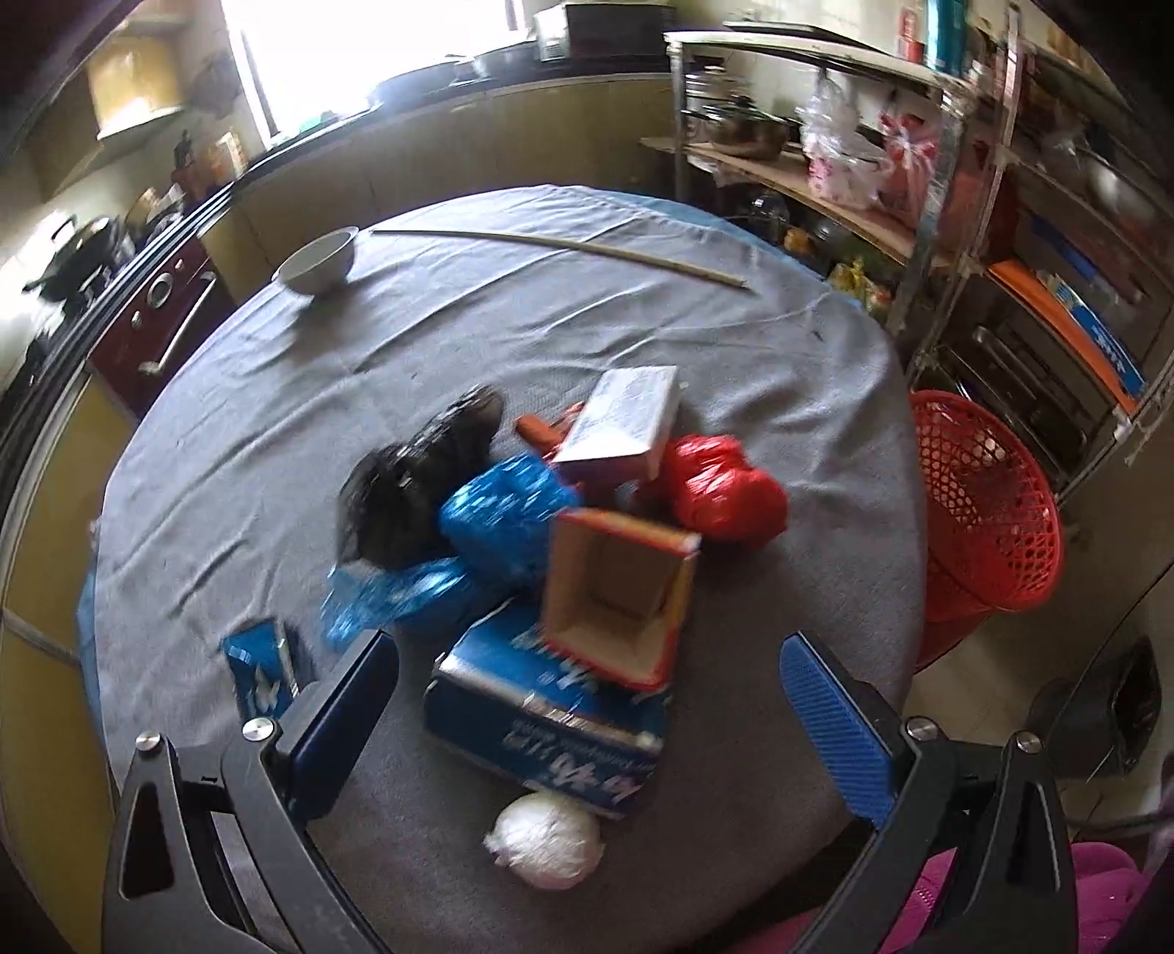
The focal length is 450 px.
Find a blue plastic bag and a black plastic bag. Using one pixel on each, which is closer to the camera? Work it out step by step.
Blue plastic bag: at (495, 521), depth ~ 18.6 cm
Black plastic bag: at (393, 494), depth ~ 21.2 cm
Compare the depths: 18.6 < 21.2
Closer to the camera: blue plastic bag
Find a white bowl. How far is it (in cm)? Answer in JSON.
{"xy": [320, 266], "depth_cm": 39.7}
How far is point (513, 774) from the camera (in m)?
0.15
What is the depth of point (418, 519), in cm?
21.7
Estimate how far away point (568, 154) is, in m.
1.17
